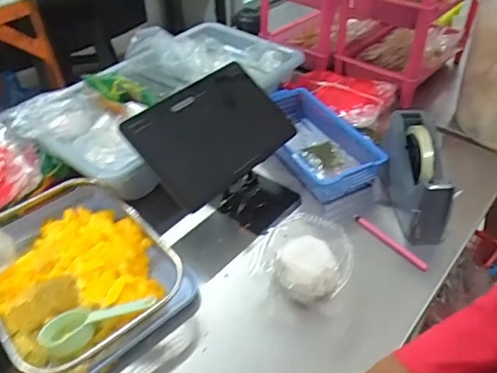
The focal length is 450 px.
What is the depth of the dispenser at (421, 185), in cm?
71.2
